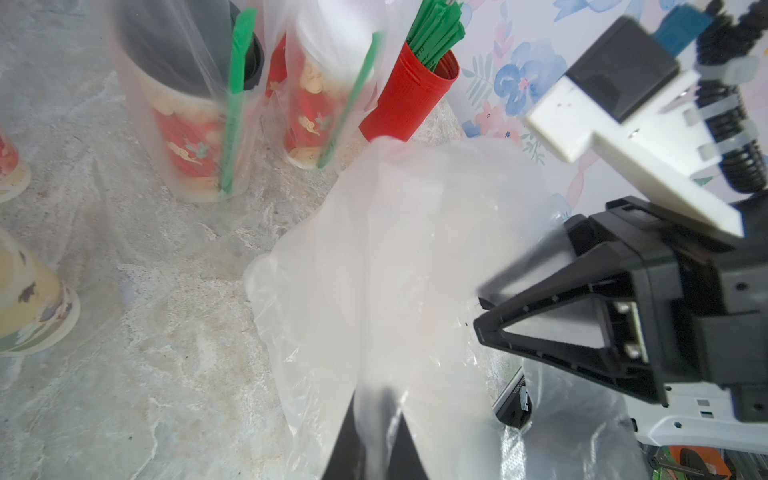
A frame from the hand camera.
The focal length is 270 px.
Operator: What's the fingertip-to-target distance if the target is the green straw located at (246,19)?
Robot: 17.9cm.
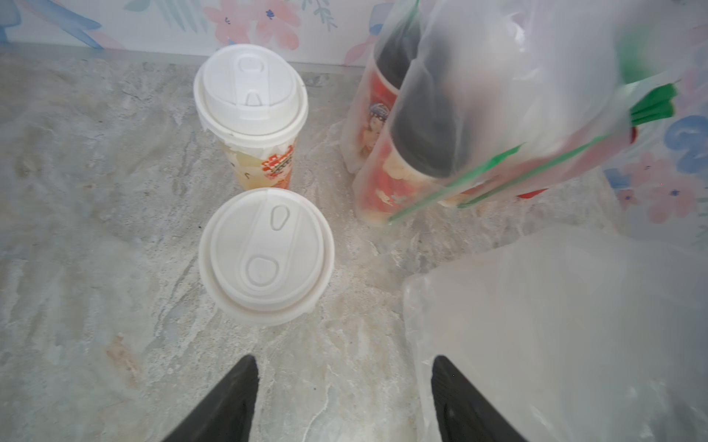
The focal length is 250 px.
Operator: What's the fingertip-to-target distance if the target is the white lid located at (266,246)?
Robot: 9.0cm.
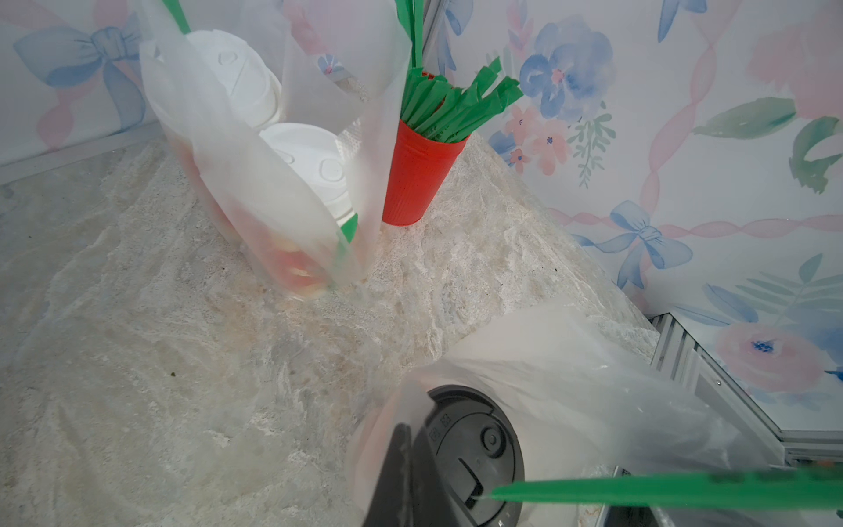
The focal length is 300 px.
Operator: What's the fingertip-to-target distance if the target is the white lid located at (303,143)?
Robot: 19.1cm.
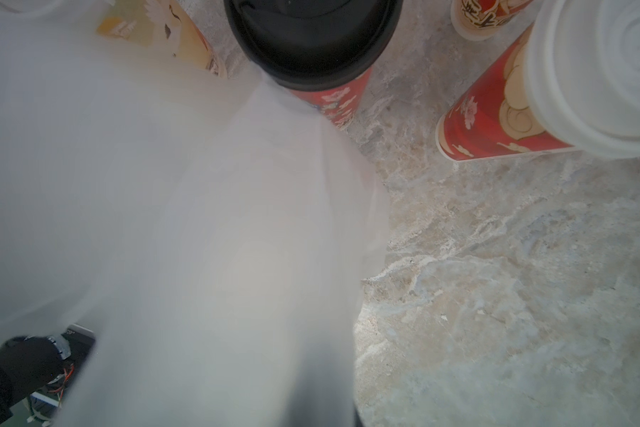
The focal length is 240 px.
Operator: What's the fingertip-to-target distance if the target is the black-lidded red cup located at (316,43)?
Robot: 12.5cm.
